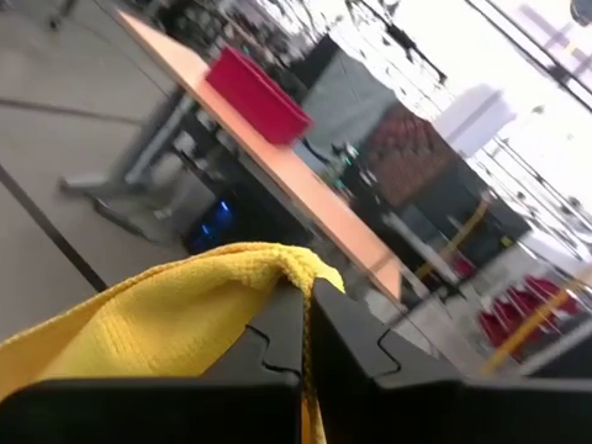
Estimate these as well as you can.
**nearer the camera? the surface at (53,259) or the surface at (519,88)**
the surface at (53,259)

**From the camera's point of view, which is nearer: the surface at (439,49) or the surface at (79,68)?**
the surface at (79,68)

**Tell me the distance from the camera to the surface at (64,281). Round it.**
1.6 m

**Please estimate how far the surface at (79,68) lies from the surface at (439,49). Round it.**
3.1 m

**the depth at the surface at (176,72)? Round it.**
1.8 m

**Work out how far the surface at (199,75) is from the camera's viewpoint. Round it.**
2.1 m

